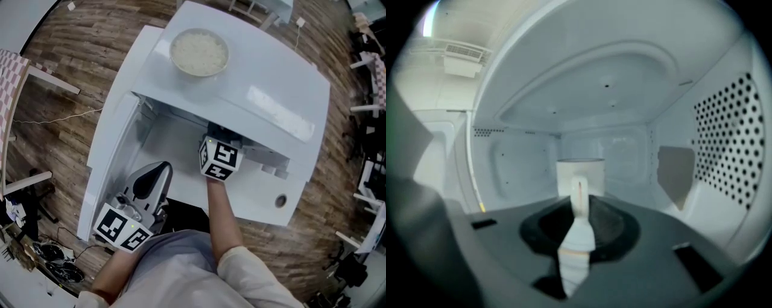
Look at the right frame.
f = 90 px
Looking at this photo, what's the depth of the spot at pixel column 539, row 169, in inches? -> 9.8 in.
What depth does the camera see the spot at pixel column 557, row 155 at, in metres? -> 0.322 m.
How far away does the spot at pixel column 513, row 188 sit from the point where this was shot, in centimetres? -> 17.1 cm.
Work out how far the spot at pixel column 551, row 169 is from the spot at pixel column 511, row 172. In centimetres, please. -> 13.0 cm.
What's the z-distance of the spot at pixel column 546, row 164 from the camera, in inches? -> 10.8 in.
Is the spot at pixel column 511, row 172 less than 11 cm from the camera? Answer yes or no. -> No.
